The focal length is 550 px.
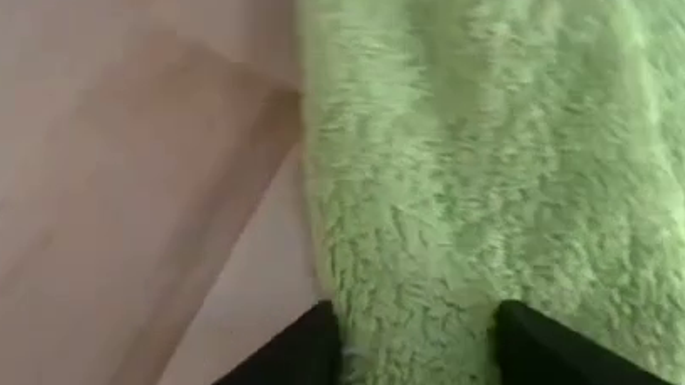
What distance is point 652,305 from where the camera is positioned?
101mm

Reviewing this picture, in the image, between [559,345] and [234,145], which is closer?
[559,345]

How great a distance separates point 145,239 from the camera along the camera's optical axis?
9.5 cm

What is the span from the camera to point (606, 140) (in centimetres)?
11.0

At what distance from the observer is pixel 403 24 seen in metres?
0.115

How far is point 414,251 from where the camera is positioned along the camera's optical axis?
99 millimetres

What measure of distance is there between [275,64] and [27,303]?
6.2 cm

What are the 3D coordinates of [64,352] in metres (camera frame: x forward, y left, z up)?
(0.091, 0.046, -0.027)

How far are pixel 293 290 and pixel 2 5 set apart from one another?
0.077 m

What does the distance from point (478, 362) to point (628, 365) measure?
2.8 centimetres

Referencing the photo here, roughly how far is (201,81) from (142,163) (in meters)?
0.020

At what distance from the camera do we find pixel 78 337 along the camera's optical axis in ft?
0.300

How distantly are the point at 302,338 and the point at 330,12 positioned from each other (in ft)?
0.215

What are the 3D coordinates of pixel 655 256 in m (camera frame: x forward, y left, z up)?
(0.104, -0.062, -0.013)

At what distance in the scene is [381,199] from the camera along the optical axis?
0.331 ft

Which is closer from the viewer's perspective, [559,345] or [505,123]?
[559,345]

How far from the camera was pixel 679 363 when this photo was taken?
0.098 m

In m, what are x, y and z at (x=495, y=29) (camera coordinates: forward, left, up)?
(0.116, -0.033, 0.034)

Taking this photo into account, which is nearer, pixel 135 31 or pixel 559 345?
pixel 559 345

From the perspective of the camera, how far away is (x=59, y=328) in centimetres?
9.2
